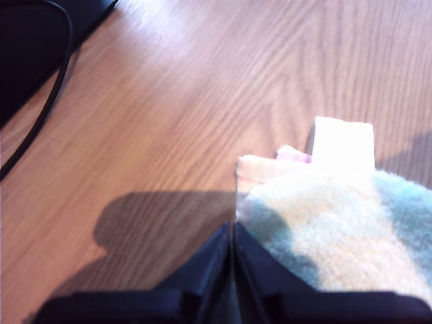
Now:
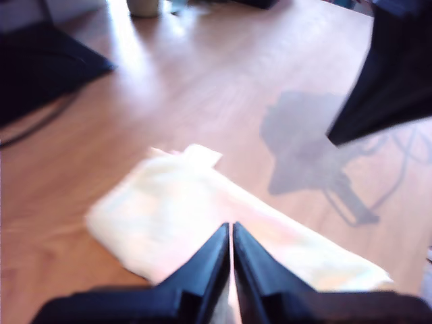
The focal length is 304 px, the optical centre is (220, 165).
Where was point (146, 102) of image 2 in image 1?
[192, 51]
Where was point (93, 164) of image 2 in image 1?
[135, 207]
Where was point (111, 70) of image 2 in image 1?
[113, 8]
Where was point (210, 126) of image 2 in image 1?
[331, 68]
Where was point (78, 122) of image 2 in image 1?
[85, 123]
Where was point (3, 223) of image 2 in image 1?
out of view
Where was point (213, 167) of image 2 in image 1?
[377, 159]
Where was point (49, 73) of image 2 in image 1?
[15, 43]
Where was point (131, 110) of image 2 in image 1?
[171, 74]
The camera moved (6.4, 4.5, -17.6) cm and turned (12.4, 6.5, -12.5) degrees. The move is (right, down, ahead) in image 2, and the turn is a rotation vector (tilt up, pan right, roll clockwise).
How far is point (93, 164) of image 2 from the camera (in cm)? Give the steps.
Same point in image 1: (135, 207)
Lens distortion: small
Without the rotation = (135, 207) rotated by (-12.4, -6.5, 12.5) degrees = (76, 254)
Disparity in y = 254 - 164 = 90 px
Pixels from centre = 254 - 165 = 89 px
Depth = (focal length * move down - pixels from centre * move ahead) / disparity = (304 * 4.5 - 89 * (-17.6)) / 90 = (1368 - (-1566.4)) / 90 = 2934.4 / 90 = 32.6 cm
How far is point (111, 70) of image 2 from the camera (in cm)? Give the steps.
Same point in image 1: (113, 8)
Lens distortion: small
Without the rotation = (113, 8) rotated by (-12.4, -6.5, 12.5) degrees = (113, 58)
Disparity in y = 58 - 70 = -12 px
Pixels from centre = 58 - 165 = -107 px
Depth = (focal length * move down - pixels from centre * move ahead) / disparity = (304 * 4.5 - (-107) * (-17.6)) / (-12) = (1368 - 1883.2) / (-12) = -515.2 / (-12) = 42.9 cm
